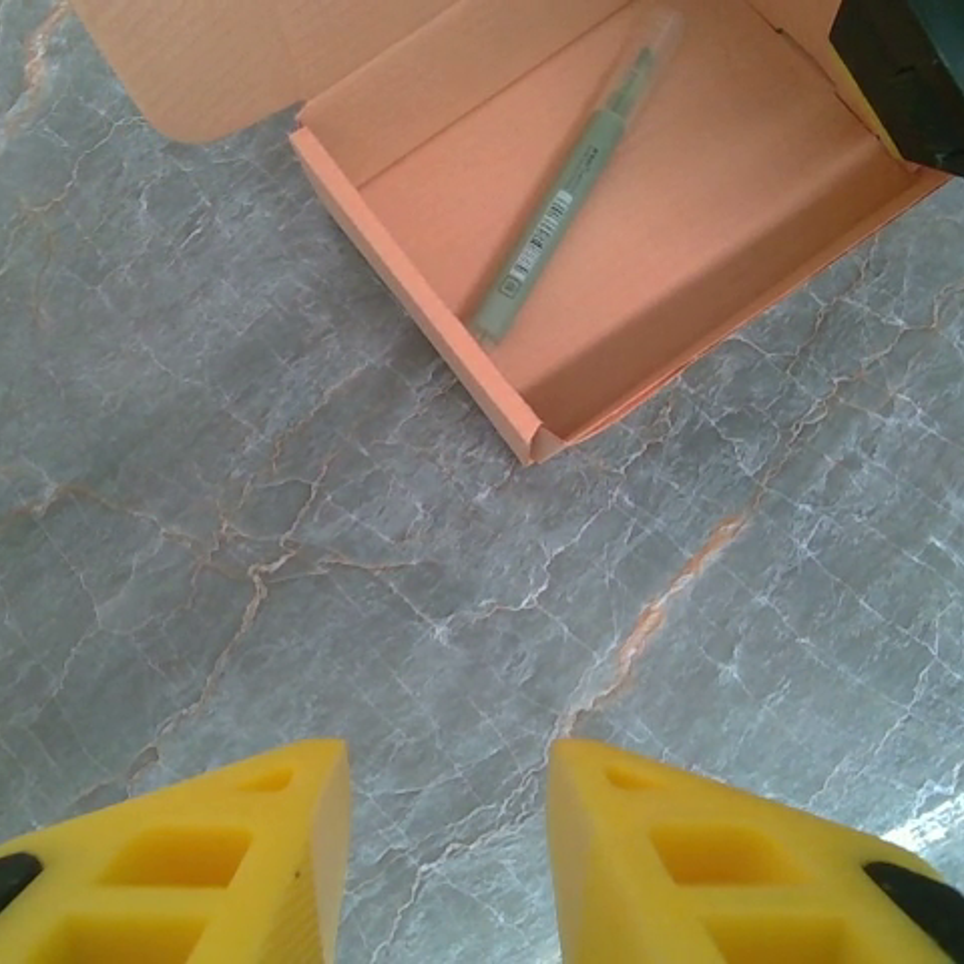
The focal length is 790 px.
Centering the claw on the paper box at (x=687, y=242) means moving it 71 mm right and 35 mm up.
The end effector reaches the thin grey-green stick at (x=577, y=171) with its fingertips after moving 39 mm right, 53 mm up and 187 mm forward.
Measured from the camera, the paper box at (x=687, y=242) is 233 mm away.
